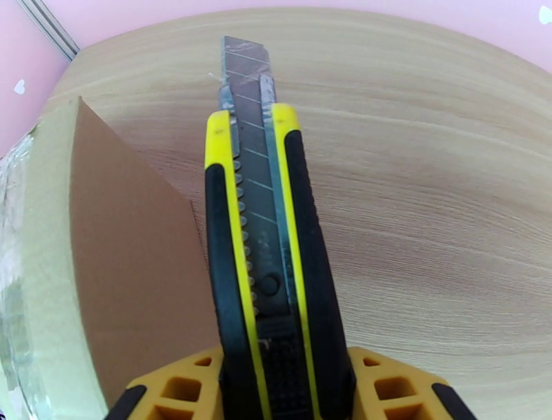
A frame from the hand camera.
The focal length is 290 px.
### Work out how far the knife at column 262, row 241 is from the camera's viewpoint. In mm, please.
77

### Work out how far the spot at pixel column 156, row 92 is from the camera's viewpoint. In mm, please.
331

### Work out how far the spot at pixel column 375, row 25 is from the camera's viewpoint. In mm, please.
313

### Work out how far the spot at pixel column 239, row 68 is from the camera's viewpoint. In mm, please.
94

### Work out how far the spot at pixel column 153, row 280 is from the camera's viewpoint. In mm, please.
155

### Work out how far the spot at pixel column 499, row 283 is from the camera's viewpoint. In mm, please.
202

